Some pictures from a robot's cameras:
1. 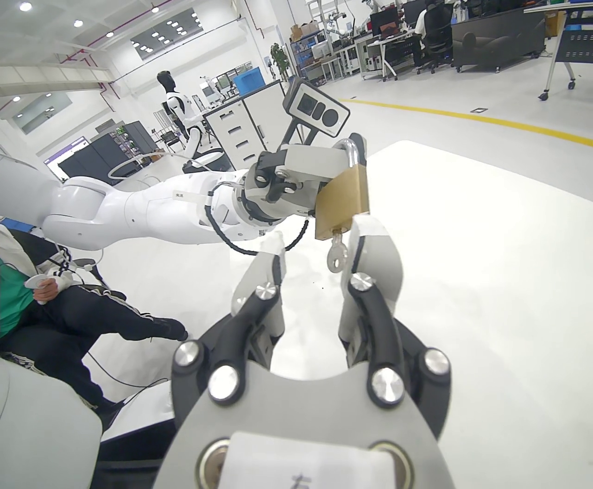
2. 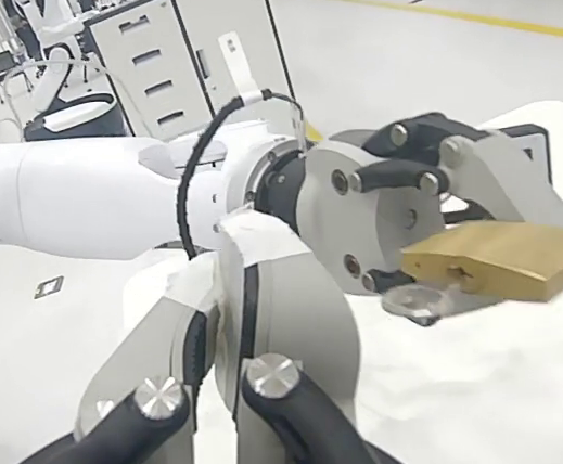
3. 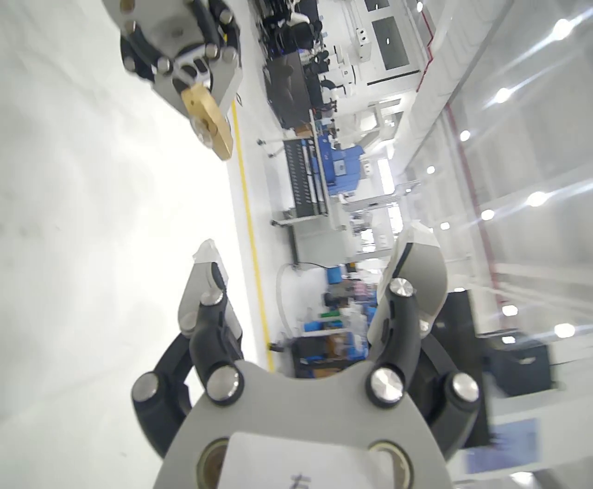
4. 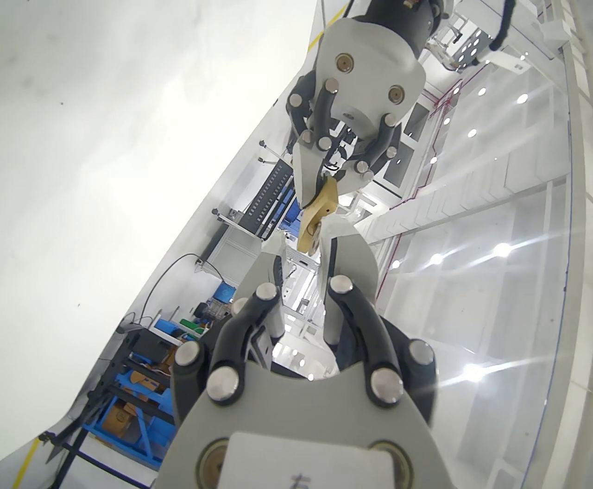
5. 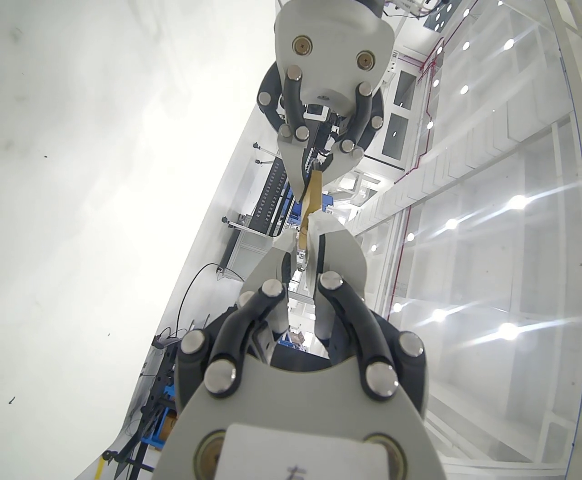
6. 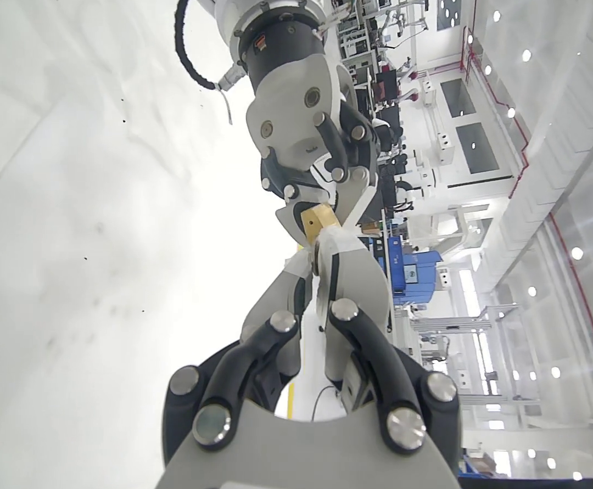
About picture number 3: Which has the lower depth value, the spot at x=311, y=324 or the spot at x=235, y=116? the spot at x=235, y=116
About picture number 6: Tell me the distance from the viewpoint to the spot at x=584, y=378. 3.43 meters
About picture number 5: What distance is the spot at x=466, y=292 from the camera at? 2.71 meters
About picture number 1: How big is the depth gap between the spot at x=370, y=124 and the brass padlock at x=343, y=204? 2.72 meters
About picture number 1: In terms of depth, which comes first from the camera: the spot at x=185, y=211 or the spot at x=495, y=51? the spot at x=185, y=211
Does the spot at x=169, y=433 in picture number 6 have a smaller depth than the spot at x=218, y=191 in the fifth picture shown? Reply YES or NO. YES
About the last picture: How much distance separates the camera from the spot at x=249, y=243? 0.45 meters
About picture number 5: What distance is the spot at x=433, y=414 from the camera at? 2.51 meters
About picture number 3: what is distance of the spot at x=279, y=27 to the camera 3.80 meters
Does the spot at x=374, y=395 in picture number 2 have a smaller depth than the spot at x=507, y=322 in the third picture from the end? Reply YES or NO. YES
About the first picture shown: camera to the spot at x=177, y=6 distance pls 4.49 meters
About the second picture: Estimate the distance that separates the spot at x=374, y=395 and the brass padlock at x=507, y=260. 0.27 meters
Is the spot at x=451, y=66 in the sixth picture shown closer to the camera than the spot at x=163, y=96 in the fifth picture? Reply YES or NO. NO
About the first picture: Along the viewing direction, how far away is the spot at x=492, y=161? 1.51 meters
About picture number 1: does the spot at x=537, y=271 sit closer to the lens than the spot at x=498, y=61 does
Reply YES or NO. YES
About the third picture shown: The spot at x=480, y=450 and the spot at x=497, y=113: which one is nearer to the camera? the spot at x=480, y=450
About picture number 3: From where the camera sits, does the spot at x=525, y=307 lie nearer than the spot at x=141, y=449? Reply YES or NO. NO
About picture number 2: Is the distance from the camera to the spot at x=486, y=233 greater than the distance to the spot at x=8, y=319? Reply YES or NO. NO
